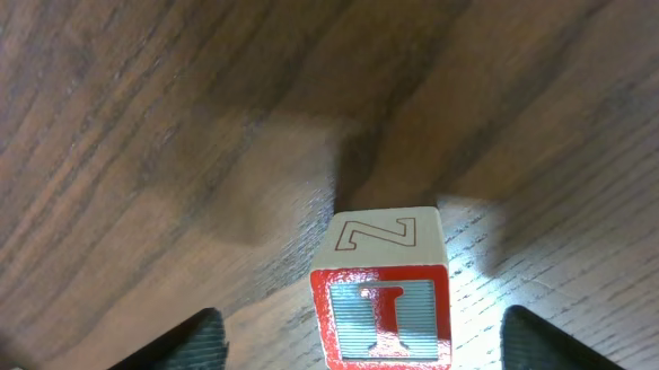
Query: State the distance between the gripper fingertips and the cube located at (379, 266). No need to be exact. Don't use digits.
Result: One inch
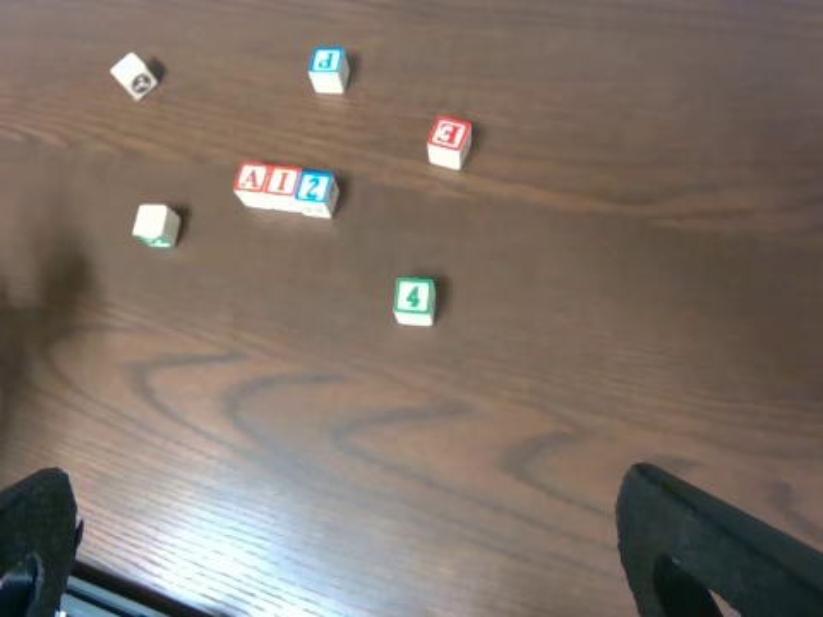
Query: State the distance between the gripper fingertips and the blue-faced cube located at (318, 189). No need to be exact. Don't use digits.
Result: Sixteen inches
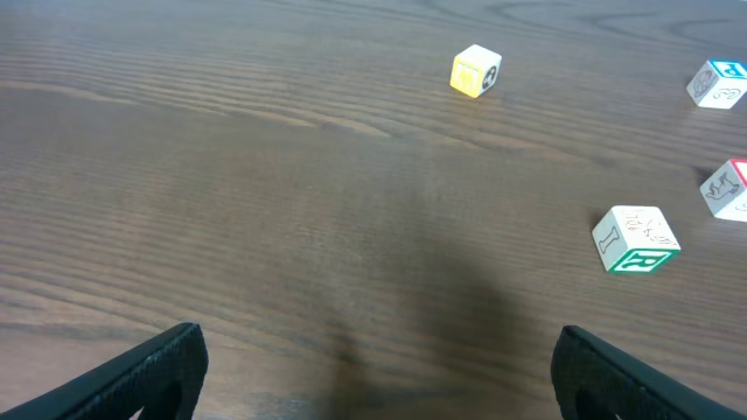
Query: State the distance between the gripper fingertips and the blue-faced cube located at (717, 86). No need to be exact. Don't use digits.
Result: Sixteen inches
